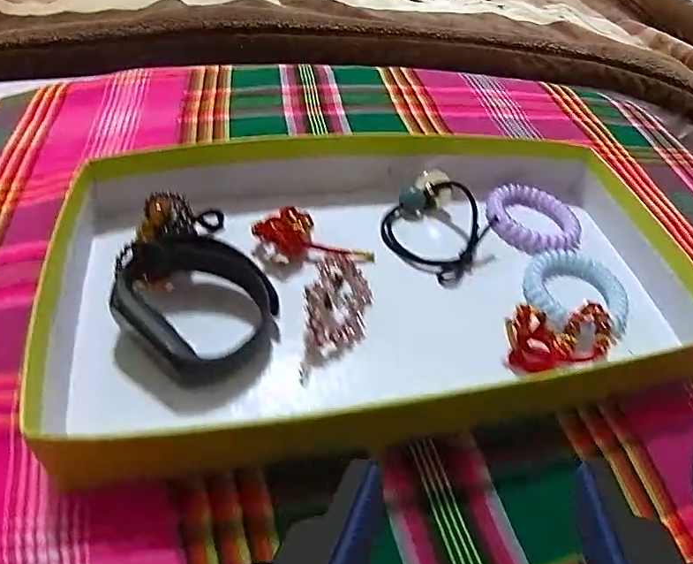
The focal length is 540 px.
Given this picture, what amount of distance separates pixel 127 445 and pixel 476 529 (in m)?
0.112

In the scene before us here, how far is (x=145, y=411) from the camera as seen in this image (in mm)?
181

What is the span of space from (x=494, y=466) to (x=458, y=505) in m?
0.021

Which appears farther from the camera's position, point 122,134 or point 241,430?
point 122,134

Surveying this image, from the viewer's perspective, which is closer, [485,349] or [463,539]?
[463,539]

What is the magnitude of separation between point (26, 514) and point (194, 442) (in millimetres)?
73

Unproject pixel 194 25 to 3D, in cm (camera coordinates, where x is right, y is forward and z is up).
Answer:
(-16.2, 48.4, 25.1)

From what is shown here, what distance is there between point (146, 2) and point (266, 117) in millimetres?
501

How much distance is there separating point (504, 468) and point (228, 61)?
0.462 meters

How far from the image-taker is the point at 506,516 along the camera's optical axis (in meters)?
0.164

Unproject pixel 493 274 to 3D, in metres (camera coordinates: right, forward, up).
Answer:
(0.068, 0.246, 0.004)

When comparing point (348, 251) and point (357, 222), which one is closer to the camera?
point (348, 251)

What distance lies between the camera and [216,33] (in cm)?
48.8

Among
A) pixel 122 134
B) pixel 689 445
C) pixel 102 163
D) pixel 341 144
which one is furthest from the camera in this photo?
pixel 122 134

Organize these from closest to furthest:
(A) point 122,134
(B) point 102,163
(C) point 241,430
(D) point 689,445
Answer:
(C) point 241,430, (D) point 689,445, (B) point 102,163, (A) point 122,134

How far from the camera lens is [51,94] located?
34.9 centimetres

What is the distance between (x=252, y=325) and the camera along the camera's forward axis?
21.3 centimetres

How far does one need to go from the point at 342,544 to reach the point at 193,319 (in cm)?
14.2

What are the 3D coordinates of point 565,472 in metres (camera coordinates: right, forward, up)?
(0.078, 0.177, -0.069)

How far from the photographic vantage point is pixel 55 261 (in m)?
0.194

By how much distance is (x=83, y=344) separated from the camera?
0.200 m

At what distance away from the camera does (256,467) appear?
17.1 cm

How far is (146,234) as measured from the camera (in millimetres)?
222
